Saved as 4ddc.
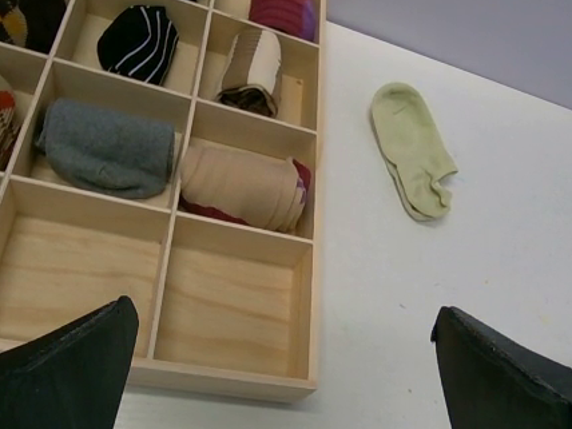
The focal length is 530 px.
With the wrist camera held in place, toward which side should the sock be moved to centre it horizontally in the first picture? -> left
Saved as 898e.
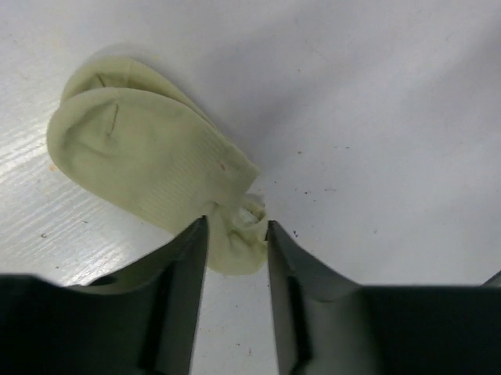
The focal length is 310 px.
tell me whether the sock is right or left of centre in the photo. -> left
